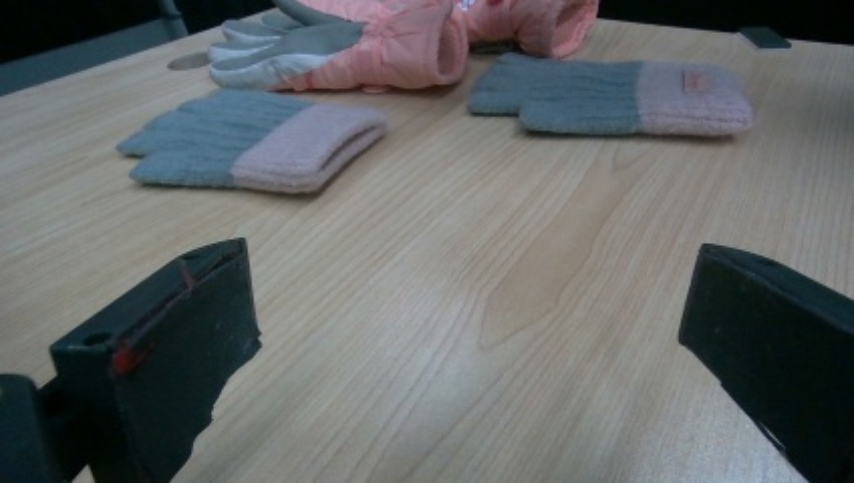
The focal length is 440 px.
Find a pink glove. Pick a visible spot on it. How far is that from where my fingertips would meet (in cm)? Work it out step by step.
Where the fingertips would meet: at (464, 270), depth ≈ 11.4 cm
Pink glove: at (546, 25), depth ≈ 30.2 cm
Forward = object depth - fingertip depth = 30.2 - 11.4 = 18.8 cm
Right of the fingertips ≈ 7.4 cm
Down from the fingertips ≈ -15.8 cm
Straight-line distance = √(forward² + right² + down²) = √(18.8² + 7.4² + (-15.8)²) = 25.6 cm
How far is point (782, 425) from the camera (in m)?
0.069
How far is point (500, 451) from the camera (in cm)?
12.2
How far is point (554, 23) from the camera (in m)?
0.301
